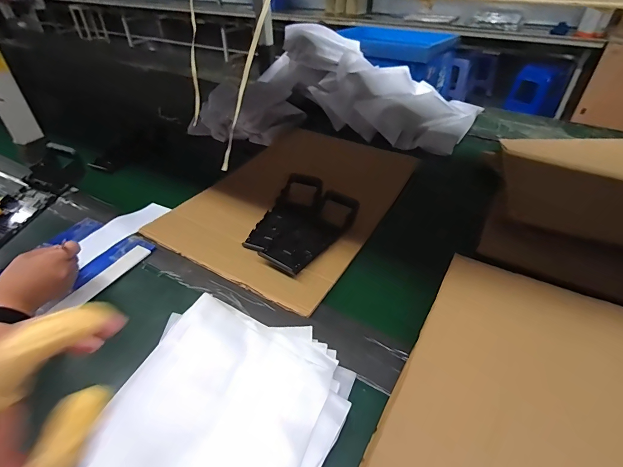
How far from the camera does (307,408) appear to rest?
0.355m

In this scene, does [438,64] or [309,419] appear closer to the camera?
[309,419]

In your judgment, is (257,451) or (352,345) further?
(352,345)

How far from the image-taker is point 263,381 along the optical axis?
37.4 centimetres

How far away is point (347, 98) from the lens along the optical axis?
3.429 ft

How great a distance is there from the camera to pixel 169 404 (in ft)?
1.130

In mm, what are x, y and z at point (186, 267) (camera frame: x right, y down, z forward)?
(-217, 60, 586)

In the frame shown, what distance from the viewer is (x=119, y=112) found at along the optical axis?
1.564 meters

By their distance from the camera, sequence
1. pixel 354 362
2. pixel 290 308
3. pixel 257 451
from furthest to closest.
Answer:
1. pixel 290 308
2. pixel 354 362
3. pixel 257 451

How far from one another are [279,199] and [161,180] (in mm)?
426

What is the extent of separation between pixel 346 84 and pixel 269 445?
0.982 metres

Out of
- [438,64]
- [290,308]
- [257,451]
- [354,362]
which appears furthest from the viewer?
[438,64]

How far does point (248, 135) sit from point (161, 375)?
755 mm

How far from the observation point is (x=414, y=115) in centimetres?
97.7

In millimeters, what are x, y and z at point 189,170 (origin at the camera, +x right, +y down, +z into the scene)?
(-361, -187, 995)

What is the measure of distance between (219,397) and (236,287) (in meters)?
0.208

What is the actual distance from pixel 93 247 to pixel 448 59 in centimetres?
205.8

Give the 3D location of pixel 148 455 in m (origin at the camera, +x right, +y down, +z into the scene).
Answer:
(-0.155, 0.211, 0.319)

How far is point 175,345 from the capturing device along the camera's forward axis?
37.5 centimetres

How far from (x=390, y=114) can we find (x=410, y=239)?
38.3 centimetres

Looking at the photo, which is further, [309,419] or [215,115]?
[215,115]

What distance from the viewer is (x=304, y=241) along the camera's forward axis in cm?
60.3

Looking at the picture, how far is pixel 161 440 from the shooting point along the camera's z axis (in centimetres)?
32.8
